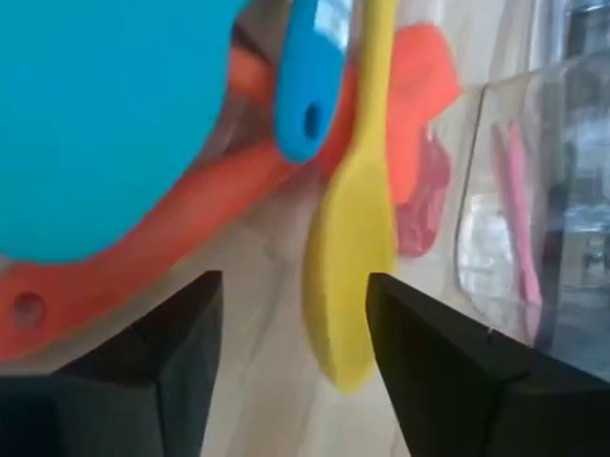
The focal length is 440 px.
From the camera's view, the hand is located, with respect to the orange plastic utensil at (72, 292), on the right.
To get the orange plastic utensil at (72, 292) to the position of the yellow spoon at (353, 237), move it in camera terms 60 mm right, 9 mm up and 25 mm forward.
